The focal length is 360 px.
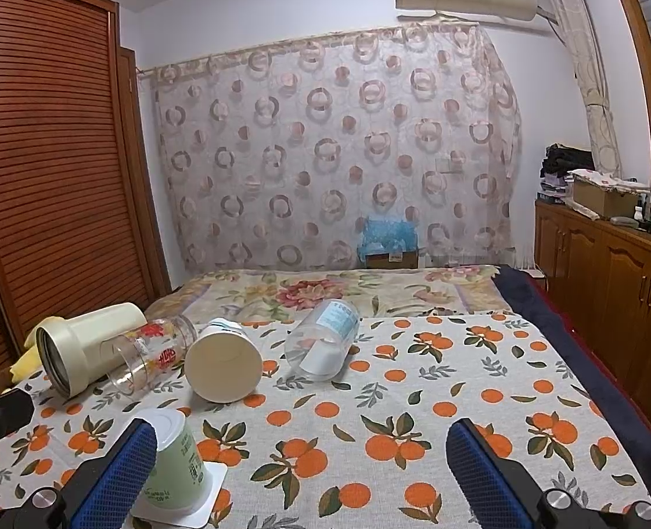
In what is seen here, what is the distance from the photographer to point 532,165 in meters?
1.971

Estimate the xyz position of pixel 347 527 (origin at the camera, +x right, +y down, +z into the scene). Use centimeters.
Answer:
(1.6, 15.5, 17.1)

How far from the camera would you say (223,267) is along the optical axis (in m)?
2.414

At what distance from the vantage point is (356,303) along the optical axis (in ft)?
4.040

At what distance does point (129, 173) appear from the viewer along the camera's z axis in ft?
4.288

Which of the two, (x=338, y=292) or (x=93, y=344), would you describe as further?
(x=338, y=292)

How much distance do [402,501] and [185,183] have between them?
2.431 meters

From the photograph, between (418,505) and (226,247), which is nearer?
(418,505)

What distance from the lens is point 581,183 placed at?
4.814 ft

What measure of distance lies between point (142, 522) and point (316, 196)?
2142 millimetres

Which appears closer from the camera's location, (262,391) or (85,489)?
(85,489)

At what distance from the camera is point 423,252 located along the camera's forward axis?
2199mm

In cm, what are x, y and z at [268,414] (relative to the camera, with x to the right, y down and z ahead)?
(-4.9, 13.0, 29.0)

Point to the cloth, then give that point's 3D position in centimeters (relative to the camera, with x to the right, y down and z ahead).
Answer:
[362, 514], at (2.5, 15.2, 18.1)

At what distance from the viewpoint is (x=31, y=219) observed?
0.805 metres

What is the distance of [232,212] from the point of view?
2306mm

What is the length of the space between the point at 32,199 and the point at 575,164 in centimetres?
252.0

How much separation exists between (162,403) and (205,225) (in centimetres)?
217.6

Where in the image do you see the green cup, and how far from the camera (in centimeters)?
(172, 465), 17.5 centimeters
